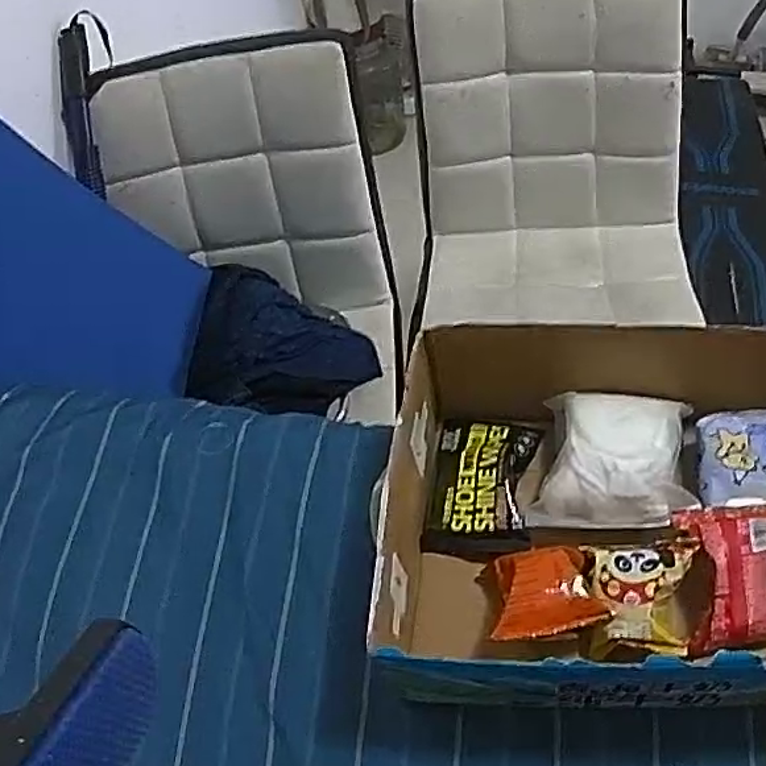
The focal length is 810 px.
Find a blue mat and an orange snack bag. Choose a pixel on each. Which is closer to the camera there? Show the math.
Blue mat: at (13, 282), depth ≈ 76.8 cm
Orange snack bag: at (535, 591), depth ≈ 51.5 cm
Compare the depths: 51.5 < 76.8
Answer: orange snack bag
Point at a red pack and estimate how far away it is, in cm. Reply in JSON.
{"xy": [748, 580], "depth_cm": 51.6}
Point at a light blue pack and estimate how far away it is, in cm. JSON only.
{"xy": [748, 454], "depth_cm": 58.3}
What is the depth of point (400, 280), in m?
1.279
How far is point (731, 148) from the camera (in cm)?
174.3
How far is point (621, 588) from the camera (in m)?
0.520
